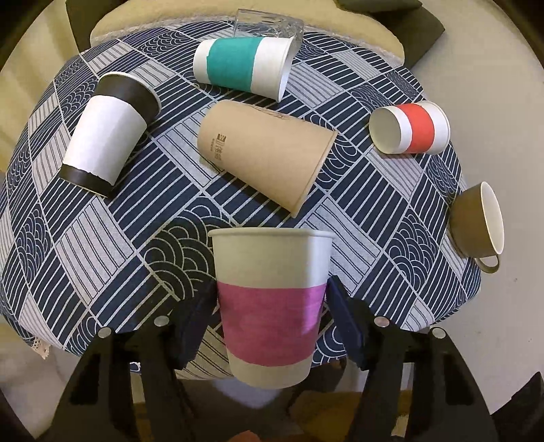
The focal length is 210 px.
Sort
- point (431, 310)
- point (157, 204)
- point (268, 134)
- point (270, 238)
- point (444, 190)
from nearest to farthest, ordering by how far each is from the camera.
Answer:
point (270, 238) < point (268, 134) < point (157, 204) < point (431, 310) < point (444, 190)

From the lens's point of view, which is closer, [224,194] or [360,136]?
[224,194]

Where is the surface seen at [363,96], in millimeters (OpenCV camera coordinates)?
(125, -183, 230)

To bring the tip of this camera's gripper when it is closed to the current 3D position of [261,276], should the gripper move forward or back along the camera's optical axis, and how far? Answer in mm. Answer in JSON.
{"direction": "back", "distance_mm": 39}

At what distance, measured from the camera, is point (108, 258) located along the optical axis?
0.132m

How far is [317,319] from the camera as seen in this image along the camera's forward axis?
0.104 m

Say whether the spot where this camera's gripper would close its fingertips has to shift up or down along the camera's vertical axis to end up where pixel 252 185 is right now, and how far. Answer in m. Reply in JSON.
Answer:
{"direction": "up", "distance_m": 0.064}

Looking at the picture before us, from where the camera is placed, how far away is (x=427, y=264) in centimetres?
19.0

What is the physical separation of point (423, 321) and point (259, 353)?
200mm

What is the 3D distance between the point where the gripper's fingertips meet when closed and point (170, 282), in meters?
0.078

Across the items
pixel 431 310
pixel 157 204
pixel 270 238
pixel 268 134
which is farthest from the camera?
pixel 431 310

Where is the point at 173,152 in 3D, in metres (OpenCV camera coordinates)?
(-0.089, -0.066, 0.164)

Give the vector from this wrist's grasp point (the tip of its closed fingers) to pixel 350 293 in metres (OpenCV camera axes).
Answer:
(0.065, 0.021, 0.033)

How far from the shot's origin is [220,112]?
0.408 ft

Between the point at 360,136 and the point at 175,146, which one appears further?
the point at 360,136

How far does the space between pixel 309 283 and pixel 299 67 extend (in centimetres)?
27.2

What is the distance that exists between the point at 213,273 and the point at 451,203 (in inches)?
12.84

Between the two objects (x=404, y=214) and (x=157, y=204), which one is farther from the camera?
(x=404, y=214)

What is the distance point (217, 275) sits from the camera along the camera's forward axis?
106mm

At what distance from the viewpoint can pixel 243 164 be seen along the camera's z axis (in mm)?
130

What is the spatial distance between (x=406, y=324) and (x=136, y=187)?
291 mm

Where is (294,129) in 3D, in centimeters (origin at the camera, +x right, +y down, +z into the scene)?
(1.3, -5.9, 11.7)

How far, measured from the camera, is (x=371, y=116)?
196 mm

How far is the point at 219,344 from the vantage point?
0.452ft

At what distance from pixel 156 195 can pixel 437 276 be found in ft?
1.008

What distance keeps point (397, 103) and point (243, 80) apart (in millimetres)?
254

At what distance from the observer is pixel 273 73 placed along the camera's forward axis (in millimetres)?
144
